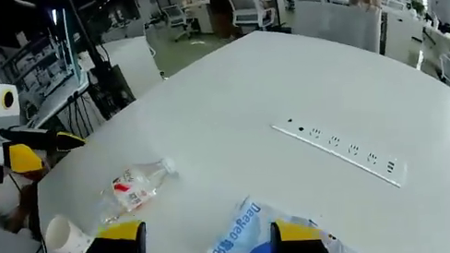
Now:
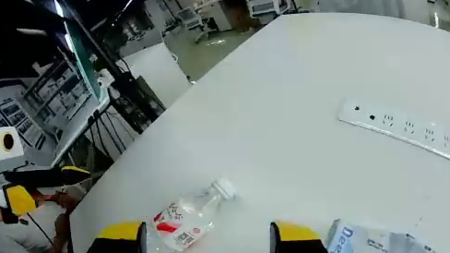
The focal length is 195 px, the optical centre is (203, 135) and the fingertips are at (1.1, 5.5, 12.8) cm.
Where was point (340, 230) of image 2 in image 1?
[248, 204]
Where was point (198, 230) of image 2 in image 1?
[145, 193]
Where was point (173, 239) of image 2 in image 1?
[125, 197]
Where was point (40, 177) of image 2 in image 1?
[36, 139]
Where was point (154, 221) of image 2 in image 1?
[113, 183]
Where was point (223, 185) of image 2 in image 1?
[168, 163]
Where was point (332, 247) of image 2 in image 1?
[241, 216]
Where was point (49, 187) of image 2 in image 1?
[41, 151]
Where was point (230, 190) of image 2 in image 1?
[172, 167]
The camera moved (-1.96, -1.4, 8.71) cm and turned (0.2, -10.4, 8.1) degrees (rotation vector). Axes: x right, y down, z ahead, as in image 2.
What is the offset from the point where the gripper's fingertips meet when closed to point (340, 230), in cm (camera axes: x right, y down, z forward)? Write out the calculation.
In image 1: (248, 204)
Lens distortion: too large to triangulate
Depth ≈ 14.1 cm
Right of the camera ≈ 13.6 cm
Down from the camera ≈ 9.4 cm
Offset = (right, down, depth) - fingertips = (13.6, 9.4, 14.1) - (1.1, 5.5, 12.8) = (12.5, 3.9, 1.3) cm
Between the fingers? no
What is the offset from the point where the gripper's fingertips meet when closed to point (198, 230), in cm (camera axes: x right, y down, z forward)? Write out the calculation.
In image 1: (145, 193)
Lens distortion: too large to triangulate
Depth ≈ 22.3 cm
Right of the camera ≈ -0.6 cm
Down from the camera ≈ 11.8 cm
Offset = (right, down, depth) - fingertips = (-0.6, 11.8, 22.3) - (1.1, 5.5, 12.8) = (-1.7, 6.3, 9.5) cm
Between the fingers? no
